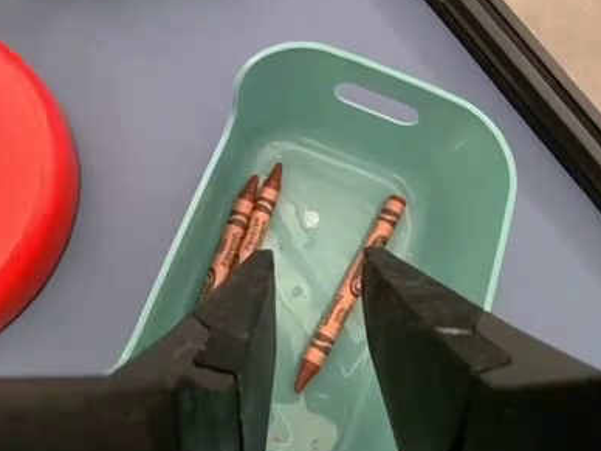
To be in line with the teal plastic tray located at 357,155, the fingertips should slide 0.027 metres right.
